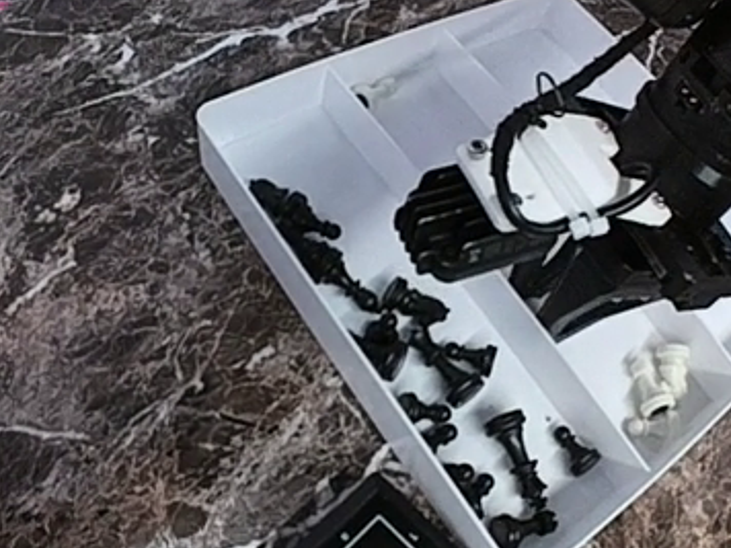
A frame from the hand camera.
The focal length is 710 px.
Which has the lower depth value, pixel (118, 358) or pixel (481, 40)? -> pixel (118, 358)
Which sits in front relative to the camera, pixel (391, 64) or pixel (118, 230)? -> pixel (118, 230)
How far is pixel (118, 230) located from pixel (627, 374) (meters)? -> 0.265
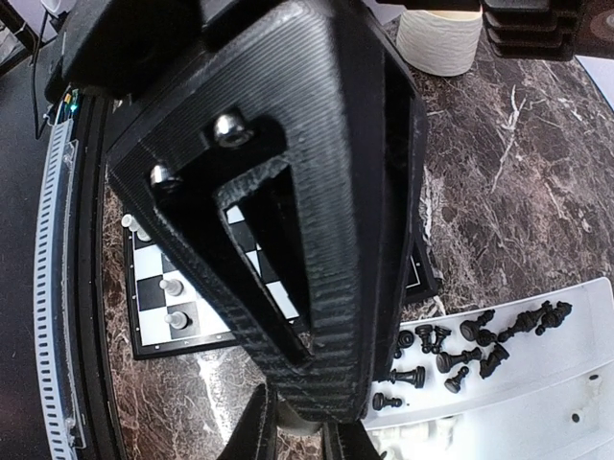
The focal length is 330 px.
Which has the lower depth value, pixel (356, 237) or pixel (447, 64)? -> pixel (356, 237)
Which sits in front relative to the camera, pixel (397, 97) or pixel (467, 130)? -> pixel (397, 97)
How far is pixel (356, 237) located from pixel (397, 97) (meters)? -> 0.051
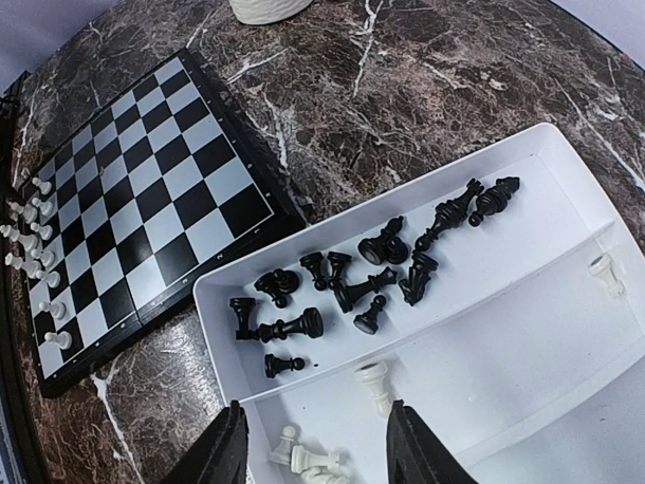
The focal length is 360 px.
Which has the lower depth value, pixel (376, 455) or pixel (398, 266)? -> pixel (376, 455)
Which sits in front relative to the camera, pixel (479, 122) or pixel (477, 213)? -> pixel (477, 213)
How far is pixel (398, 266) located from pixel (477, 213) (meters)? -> 0.062
